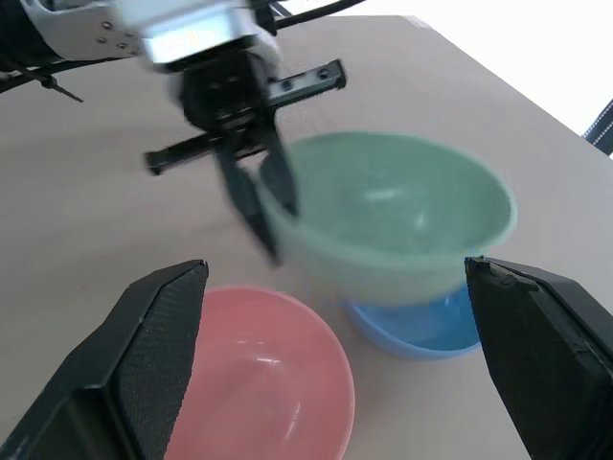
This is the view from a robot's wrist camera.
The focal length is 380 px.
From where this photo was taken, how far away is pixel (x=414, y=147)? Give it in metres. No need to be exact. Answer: 0.25 m.
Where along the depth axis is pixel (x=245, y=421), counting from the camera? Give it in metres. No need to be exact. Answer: I'd say 0.25 m.
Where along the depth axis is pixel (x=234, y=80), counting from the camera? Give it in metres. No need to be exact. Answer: 0.18 m or so.
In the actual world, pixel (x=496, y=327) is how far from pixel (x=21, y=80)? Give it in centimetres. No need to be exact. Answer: Looks like 33 cm.
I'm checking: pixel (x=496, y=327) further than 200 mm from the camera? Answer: no
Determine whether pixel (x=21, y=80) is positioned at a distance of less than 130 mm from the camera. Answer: no
